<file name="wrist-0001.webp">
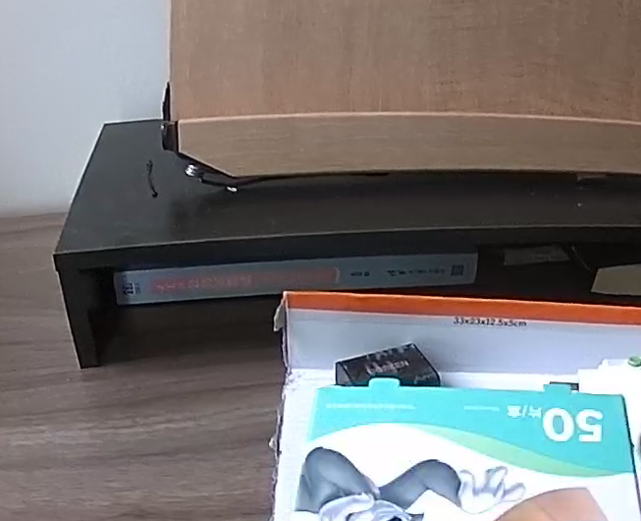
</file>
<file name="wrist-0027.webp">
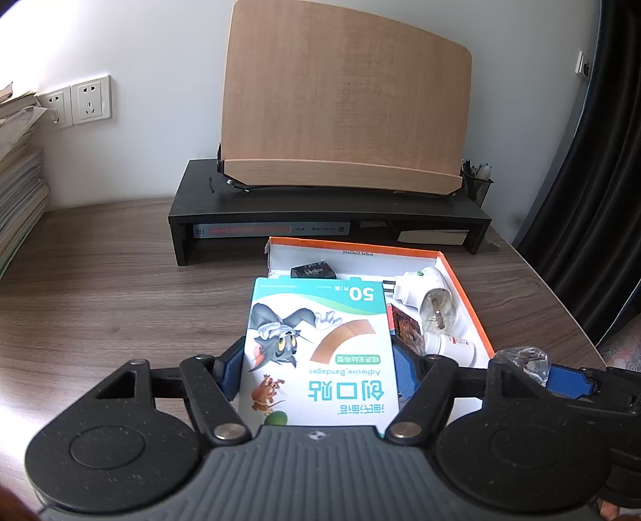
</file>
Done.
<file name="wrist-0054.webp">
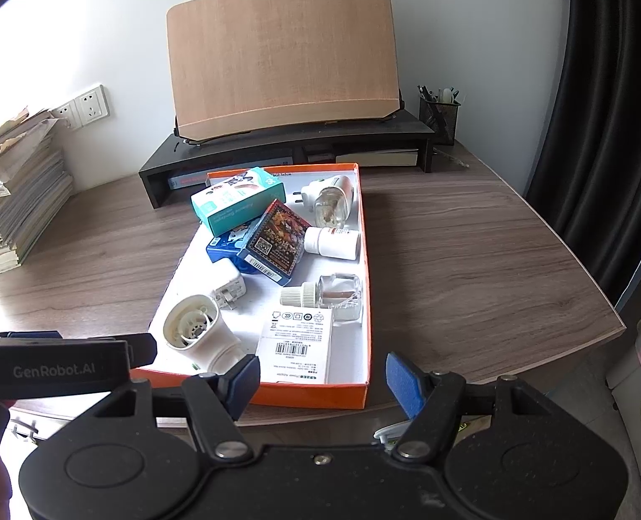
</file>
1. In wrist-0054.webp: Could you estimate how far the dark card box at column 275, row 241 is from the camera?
32.8 cm
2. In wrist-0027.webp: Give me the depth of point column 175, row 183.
49.8 cm
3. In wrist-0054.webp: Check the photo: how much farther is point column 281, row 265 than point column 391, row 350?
5.1 cm
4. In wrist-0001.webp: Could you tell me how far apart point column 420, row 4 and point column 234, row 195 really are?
15.9 cm
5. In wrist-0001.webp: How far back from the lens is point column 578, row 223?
41.1 cm
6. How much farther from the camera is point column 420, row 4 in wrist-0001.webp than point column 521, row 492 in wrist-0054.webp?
39.1 cm
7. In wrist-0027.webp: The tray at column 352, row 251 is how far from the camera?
37.4 cm
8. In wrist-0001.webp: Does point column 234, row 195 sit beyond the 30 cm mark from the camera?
Yep
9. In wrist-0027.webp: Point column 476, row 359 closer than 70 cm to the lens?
Yep
